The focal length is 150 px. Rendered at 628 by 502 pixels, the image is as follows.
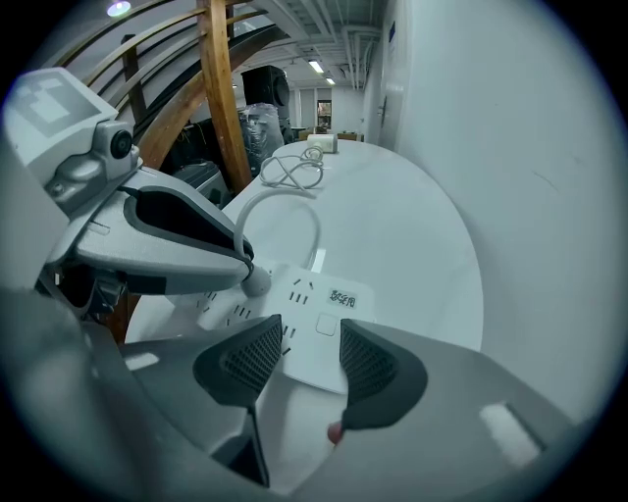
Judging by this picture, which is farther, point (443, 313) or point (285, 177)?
point (285, 177)

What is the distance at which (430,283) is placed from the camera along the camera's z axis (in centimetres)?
15.7

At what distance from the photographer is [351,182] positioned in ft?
1.100

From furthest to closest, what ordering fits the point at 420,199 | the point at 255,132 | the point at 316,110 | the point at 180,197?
the point at 316,110
the point at 255,132
the point at 420,199
the point at 180,197

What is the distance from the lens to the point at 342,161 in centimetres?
45.1

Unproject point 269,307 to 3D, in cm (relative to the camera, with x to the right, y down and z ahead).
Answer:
(-3.7, 5.1, 12.1)

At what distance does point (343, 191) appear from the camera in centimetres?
30.5

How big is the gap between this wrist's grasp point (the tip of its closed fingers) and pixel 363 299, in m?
0.055

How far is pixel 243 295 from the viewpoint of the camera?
128 millimetres

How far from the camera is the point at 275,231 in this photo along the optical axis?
0.229m

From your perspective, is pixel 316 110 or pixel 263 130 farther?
pixel 316 110

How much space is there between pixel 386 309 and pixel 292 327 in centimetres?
10.0

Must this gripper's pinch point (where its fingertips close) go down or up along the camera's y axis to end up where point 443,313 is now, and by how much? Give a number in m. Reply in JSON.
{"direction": "down", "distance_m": 0.022}

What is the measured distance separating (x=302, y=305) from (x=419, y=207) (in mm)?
303

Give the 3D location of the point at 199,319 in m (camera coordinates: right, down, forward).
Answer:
(-0.102, 0.065, 0.110)

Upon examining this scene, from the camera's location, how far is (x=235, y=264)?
0.292ft

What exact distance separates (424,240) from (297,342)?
232 mm

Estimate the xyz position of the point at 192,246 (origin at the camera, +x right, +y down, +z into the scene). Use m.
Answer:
(-0.068, -0.001, 0.072)

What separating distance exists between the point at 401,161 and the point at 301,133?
561.9cm

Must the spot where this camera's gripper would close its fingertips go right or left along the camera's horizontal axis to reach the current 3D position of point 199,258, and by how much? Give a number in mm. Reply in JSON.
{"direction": "left", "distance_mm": 55}

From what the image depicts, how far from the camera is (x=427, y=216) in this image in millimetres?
246

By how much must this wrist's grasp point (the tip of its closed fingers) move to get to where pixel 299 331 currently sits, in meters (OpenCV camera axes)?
(-0.002, 0.012, 0.001)

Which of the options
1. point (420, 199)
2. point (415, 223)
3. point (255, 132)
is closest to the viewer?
point (415, 223)

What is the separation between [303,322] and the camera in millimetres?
113

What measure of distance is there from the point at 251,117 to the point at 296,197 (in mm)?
1492

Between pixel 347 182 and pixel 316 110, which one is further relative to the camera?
pixel 316 110

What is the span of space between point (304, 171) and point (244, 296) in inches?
15.14
